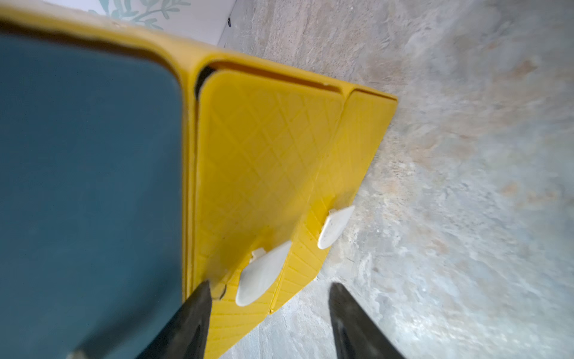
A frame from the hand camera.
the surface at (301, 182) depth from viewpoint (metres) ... 0.109
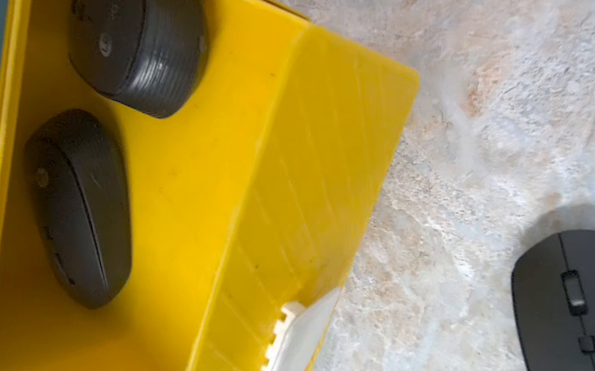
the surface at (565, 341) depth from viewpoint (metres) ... 0.169
